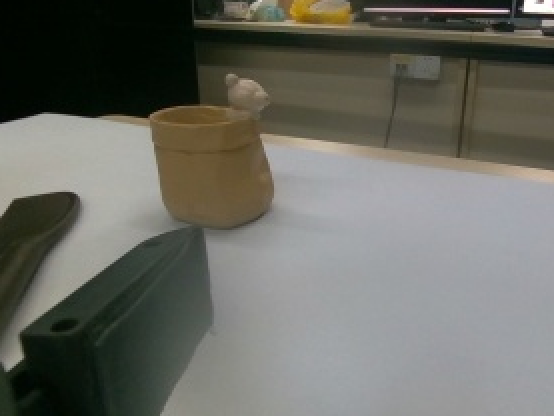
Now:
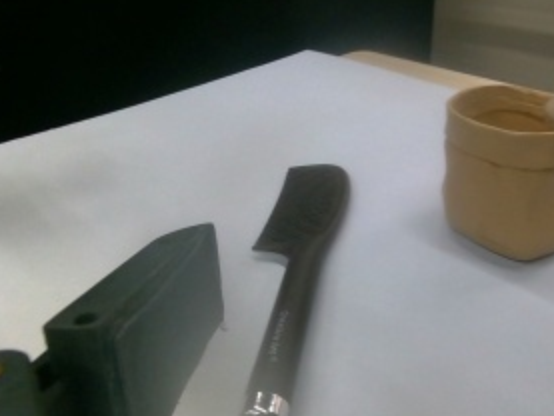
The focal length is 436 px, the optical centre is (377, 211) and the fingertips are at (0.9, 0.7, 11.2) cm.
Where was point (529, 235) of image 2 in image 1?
[224, 203]
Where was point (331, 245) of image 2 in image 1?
[55, 243]
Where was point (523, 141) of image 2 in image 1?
[201, 131]
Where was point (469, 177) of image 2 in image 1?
[172, 168]
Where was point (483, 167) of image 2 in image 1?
[179, 157]
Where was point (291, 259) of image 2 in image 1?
[3, 255]
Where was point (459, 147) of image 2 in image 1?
[161, 146]
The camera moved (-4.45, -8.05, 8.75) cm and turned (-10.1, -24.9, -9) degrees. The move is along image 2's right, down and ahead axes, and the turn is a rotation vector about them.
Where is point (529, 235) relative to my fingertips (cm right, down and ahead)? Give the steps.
Match in image 1: (224, 203)
Lens distortion: small
Corrected for the turn = (224, 203) rotated by (10.1, 24.9, 9) degrees = (427, 118)
Parallax in y = 118 − 235 = -117 px
Pixels from centre = 118 − 211 = -93 px
Depth = (focal length × move down − pixels from centre × move ahead) ÷ parallax = (436 × (-8.05) − (-93) × 8.75) ÷ (-117) = (-3509.8 − (-813.75)) ÷ (-117) = -2696.05 ÷ (-117) = 23.0 cm
Right of the camera = (x − centre x) × depth ÷ focal length = (529 − 377) × 23.0 ÷ 436 = 8.0 cm
Down from the camera = (y − centre y) × depth ÷ focal length = (235 − 211) × 23.0 ÷ 436 = 1.3 cm
From the fingertips = (right, down, depth) − fingertips = (8.0, 1.3, 23.0) − (0.9, 0.7, 11.2) = (7.1, 0.6, 11.8) cm
Is that point where the fingertips would close? no
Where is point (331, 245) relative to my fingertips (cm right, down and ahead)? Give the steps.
Match in image 1: (55, 243)
Lens distortion: small
Corrected for the turn = (55, 243) rotated by (10.1, 24.9, 9) degrees = (291, 137)
Parallax in y = 137 − 245 = -108 px
Pixels from centre = 137 − 211 = -74 px
Depth = (focal length × move down − pixels from centre × move ahead) ÷ parallax = (436 × (-8.05) − (-74) × 8.75) ÷ (-108) = (-3509.8 − (-647.5)) ÷ (-108) = -2862.3 ÷ (-108) = 26.5 cm
Right of the camera = (x − centre x) × depth ÷ focal length = (331 − 377) × 26.5 ÷ 436 = -2.8 cm
Down from the camera = (y − centre y) × depth ÷ focal length = (245 − 211) × 26.5 ÷ 436 = 2.1 cm
From the fingertips = (right, down, depth) − fingertips = (-2.8, 2.1, 26.5) − (0.9, 0.7, 11.2) = (-3.7, 1.4, 15.3) cm
Is that point where the fingertips would close? no
